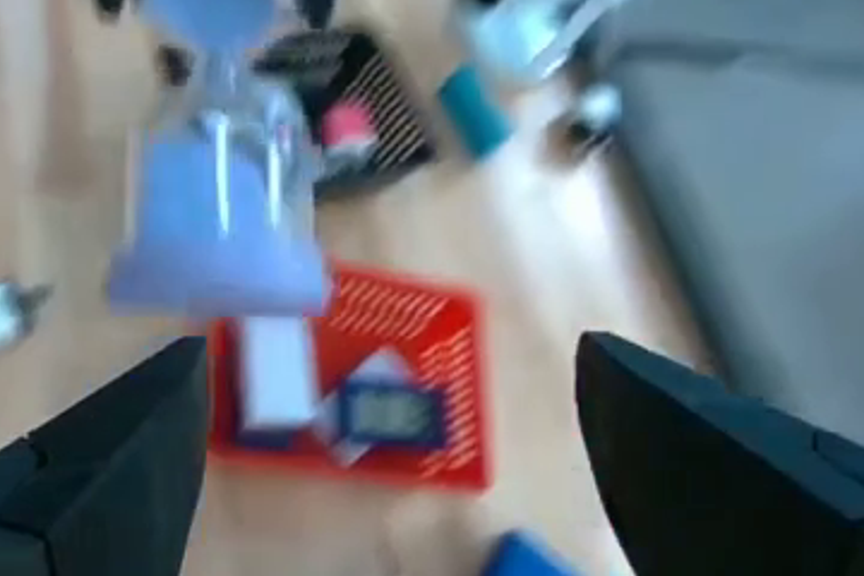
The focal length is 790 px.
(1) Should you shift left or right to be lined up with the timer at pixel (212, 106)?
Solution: Left, I think.
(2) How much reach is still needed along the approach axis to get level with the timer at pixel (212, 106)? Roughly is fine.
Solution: Around 2 in to go.
